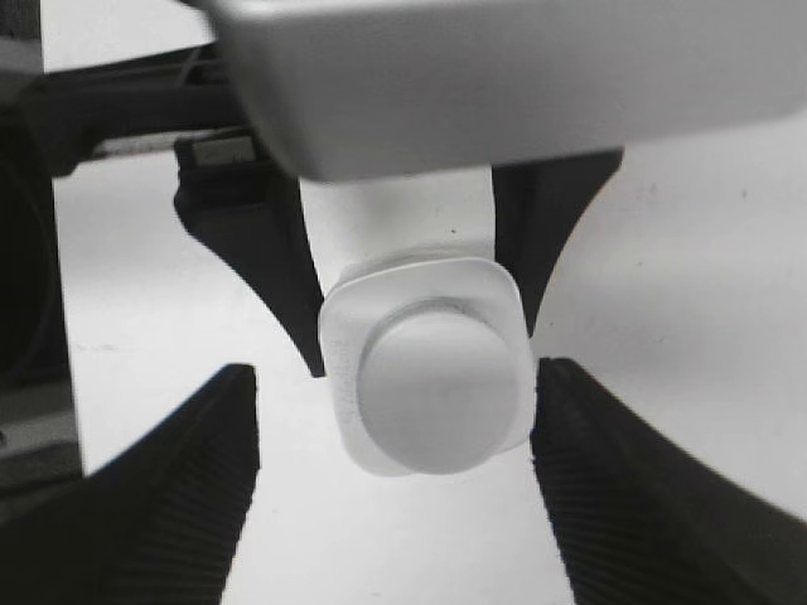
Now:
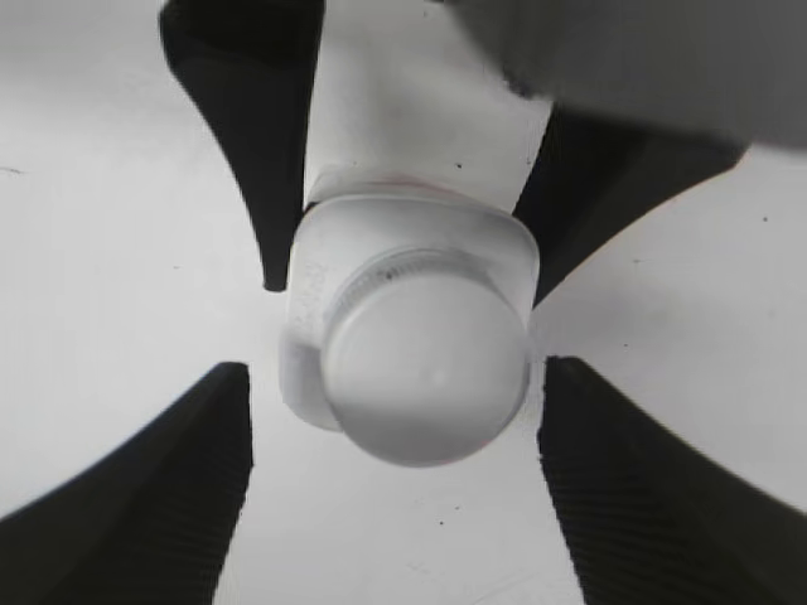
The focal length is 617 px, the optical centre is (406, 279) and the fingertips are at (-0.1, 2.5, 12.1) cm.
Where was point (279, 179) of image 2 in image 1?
[288, 287]
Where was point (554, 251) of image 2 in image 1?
[520, 273]
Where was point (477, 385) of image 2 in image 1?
[476, 391]
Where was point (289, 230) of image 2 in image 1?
[312, 324]
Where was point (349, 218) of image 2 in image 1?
[353, 298]
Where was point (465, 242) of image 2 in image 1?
[446, 289]
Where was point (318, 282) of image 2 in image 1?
[344, 355]
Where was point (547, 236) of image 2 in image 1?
[514, 264]
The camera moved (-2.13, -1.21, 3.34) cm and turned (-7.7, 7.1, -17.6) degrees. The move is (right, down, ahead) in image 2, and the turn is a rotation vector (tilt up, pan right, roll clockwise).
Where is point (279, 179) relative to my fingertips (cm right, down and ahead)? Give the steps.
Same point in image 1: (288, 287)
Lens distortion: small
With the camera's turn undone = (288, 287) rotated by (7.7, -7.1, 17.6) degrees = (222, 154)
Parallax in x = 222 - 279 = -57 px
Pixels from centre = 222 - 406 = -184 px
Depth = (focal length × move right - pixels from centre × move ahead) / parallax = (617 × (-2.13) - (-184) × 3.34) / (-57) = (-1314.21 - (-614.56)) / (-57) = -699.65 / (-57) = 12.3 cm
Right of the camera = (x - centre x) × depth / focal length = (279 - 406) × 12.3 / 617 = -2.5 cm
Down from the camera = (y - centre y) × depth / focal length = (179 - 279) × 12.3 / 617 = -2.0 cm
Offset = (right, down, depth) - fingertips = (-2.5, -2.0, 12.3) - (-0.1, 2.5, 12.1) = (-2.4, -4.5, 0.2) cm
Is that point where the fingertips would close? no
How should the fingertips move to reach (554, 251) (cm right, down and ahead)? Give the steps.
Same point in image 1: (520, 273)
Lens distortion: small
With the camera's turn undone = (520, 273) rotated by (7.7, -7.1, 17.6) degrees = (453, 214)
Parallax in x = 453 - 554 = -101 px
Pixels from centre = 453 - 406 = 47 px
Depth = (focal length × move right - pixels from centre × move ahead) / parallax = (617 × (-2.13) - 47 × 3.34) / (-101) = (-1314.21 - 156.98) / (-101) = -1471.19 / (-101) = 14.6 cm
Right of the camera = (x - centre x) × depth / focal length = (554 - 406) × 14.6 / 617 = 3.5 cm
Down from the camera = (y - centre y) × depth / focal length = (251 - 279) × 14.6 / 617 = -0.7 cm
Offset = (right, down, depth) - fingertips = (3.5, -0.7, 14.6) - (-0.1, 2.5, 12.1) = (3.6, -3.2, 2.5) cm
Is that point where the fingertips would close? no
